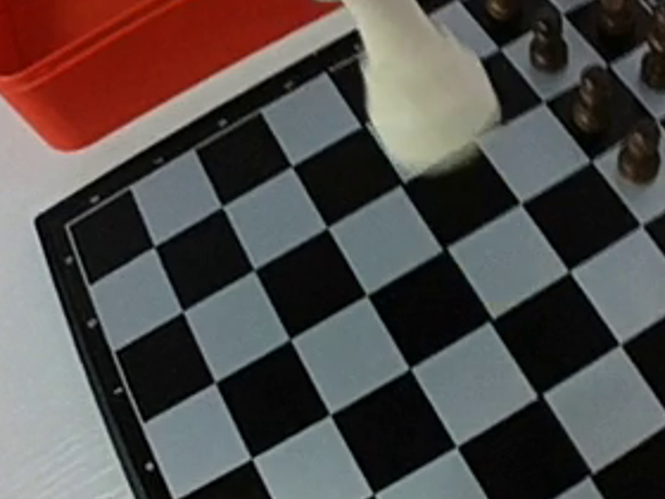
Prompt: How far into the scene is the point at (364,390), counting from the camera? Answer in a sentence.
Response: The distance between the camera and the point at (364,390) comes out to 10.9 in.

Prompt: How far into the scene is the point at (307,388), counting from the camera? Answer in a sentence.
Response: From the lens, the point at (307,388) is about 11.1 in away.

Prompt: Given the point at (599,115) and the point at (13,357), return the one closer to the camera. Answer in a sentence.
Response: Of the point at (599,115) and the point at (13,357), the shallower in depth is the point at (599,115).

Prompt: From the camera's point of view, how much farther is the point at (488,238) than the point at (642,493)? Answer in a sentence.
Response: The depth of the point at (488,238) exceeds that of the point at (642,493) by 1.8 in.

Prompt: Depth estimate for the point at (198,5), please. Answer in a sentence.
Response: The point at (198,5) is at a depth of 12.9 in.

